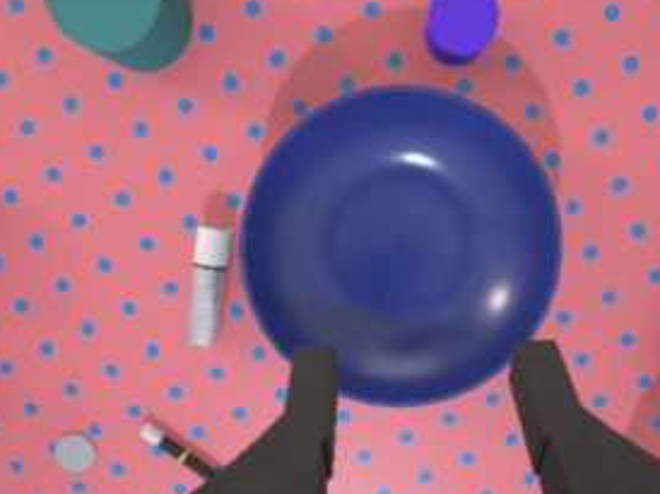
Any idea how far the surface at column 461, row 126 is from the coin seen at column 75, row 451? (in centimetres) 29.3 cm
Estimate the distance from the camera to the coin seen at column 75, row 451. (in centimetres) 32.7 cm
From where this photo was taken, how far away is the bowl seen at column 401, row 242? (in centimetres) 29.7 cm
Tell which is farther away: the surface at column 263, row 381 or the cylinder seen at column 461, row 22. the surface at column 263, row 381
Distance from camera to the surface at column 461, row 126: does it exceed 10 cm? yes
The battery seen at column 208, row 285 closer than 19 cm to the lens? no
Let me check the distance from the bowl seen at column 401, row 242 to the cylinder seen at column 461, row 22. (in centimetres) 11.3 cm
